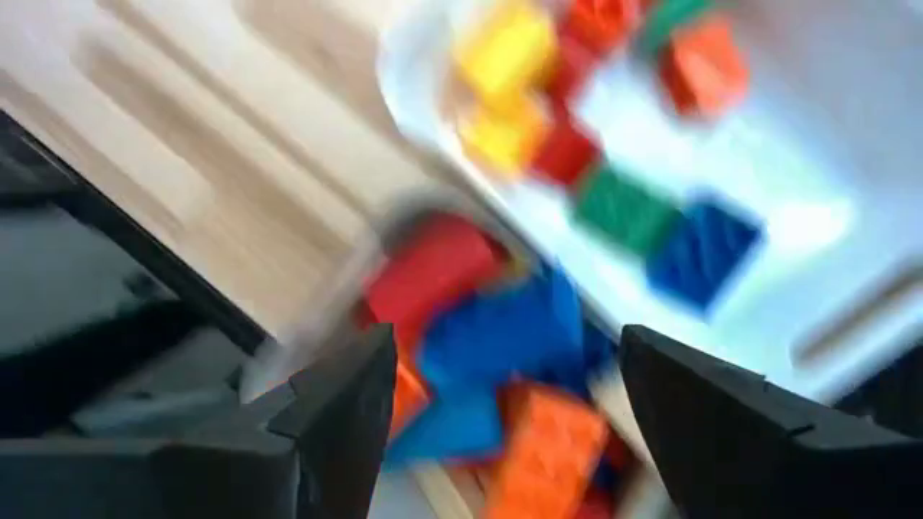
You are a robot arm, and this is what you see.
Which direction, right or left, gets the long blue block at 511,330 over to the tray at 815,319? Right.
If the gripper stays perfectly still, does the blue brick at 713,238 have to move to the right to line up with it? Nope.
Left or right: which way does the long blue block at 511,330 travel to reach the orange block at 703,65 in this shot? Right.
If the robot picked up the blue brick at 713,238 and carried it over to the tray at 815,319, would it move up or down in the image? Down.
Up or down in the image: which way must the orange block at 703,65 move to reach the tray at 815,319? Down.
